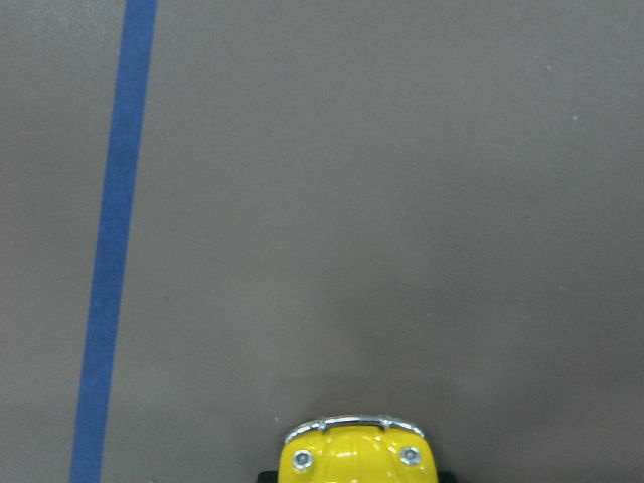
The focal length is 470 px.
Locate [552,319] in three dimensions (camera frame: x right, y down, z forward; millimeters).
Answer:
(75, 25, 152)

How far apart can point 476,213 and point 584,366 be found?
0.203ft

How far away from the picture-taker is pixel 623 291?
0.152 metres

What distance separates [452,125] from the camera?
15.0 cm

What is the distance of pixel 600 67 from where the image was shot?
0.148 metres

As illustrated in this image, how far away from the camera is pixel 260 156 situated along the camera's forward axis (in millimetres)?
151

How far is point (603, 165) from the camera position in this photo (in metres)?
0.150

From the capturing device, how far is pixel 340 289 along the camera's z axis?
0.153 meters

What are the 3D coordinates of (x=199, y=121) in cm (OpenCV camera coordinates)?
(-3.9, -3.9, 15.0)

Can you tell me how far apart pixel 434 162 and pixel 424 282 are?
1.53 inches

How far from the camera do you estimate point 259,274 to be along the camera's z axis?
153 mm

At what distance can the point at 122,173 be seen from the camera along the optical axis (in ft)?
0.496

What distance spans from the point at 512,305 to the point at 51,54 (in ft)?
0.556

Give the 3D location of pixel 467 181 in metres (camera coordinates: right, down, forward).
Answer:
(0.047, -0.020, 0.150)

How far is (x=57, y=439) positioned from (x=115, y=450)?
0.020m

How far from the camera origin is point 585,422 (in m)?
0.154

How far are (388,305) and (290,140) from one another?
62 millimetres

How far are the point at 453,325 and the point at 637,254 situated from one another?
6.4 centimetres
